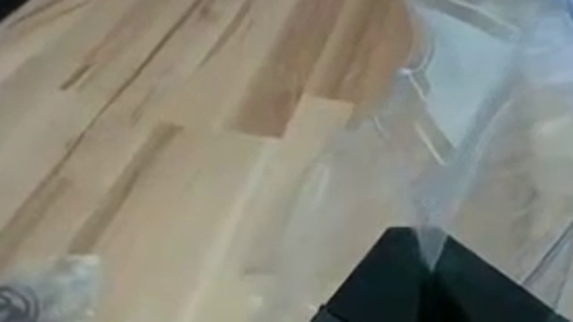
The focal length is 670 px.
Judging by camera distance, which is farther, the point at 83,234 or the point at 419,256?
the point at 83,234

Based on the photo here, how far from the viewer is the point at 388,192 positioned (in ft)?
1.36

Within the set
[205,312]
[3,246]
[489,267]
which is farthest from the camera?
[3,246]

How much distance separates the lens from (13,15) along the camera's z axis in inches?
23.38

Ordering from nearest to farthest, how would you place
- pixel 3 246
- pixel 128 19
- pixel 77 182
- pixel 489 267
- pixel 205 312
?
pixel 489 267, pixel 205 312, pixel 3 246, pixel 77 182, pixel 128 19

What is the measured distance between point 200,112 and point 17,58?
16.6 cm

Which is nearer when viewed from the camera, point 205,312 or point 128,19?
point 205,312

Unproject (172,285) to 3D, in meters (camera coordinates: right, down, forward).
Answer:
(-0.061, 0.067, 0.371)

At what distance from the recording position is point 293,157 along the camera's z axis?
17.49 inches

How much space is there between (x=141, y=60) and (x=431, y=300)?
0.48m

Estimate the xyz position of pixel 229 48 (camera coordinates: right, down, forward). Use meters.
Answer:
(-0.044, -0.091, 0.544)

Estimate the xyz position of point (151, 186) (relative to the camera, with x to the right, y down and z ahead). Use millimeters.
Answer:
(-83, 16, 429)

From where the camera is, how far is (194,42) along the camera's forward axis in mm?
553

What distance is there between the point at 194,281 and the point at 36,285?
0.08 meters

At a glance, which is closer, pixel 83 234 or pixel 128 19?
pixel 83 234

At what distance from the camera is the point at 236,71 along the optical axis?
521 millimetres

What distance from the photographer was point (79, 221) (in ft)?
1.34

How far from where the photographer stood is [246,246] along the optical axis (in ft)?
1.27

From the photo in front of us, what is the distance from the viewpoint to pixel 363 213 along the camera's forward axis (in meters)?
0.40

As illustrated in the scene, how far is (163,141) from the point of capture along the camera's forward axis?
461 mm

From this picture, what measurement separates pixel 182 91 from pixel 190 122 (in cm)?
3.7

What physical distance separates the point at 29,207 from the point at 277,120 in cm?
16.7

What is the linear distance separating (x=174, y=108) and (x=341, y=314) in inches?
16.83
